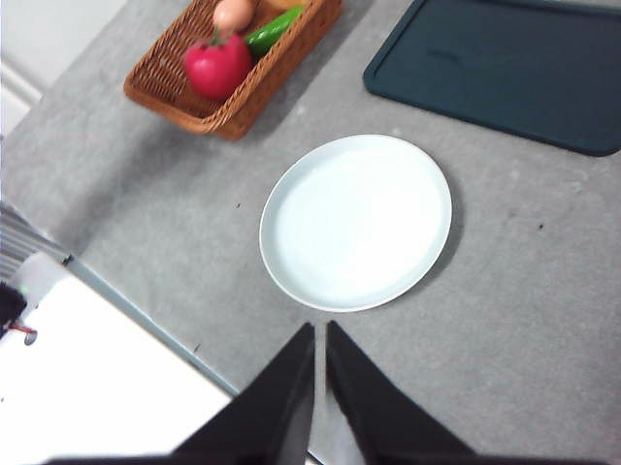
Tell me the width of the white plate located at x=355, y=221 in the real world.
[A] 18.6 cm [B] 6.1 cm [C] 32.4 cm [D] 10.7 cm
A
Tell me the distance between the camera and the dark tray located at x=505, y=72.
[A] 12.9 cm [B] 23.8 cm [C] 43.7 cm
C
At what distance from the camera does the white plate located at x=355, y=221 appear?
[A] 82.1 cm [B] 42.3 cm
B
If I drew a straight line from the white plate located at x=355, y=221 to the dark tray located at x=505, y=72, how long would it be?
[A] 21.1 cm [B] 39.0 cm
A
